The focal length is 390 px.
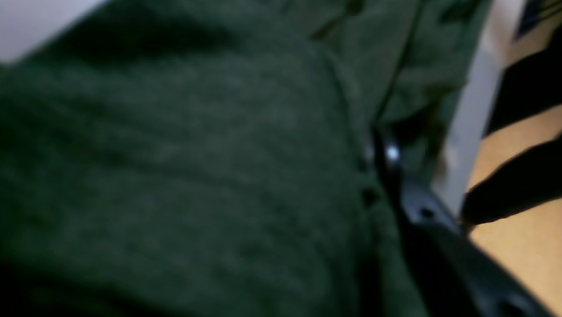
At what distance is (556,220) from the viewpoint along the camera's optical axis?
122.4 centimetres

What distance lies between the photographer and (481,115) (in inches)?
9.11

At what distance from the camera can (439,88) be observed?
0.631ft

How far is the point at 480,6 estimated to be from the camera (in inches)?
9.08

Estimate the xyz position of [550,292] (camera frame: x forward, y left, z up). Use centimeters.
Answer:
(110.7, -85.1, -42.4)

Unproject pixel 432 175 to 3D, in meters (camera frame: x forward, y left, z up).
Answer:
(0.181, -0.073, -0.008)

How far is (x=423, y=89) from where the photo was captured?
0.623 ft

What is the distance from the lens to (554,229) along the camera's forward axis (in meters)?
1.205

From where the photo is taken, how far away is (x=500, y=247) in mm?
1085

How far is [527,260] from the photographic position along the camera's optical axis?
3.644 ft

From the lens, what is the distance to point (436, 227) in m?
0.079
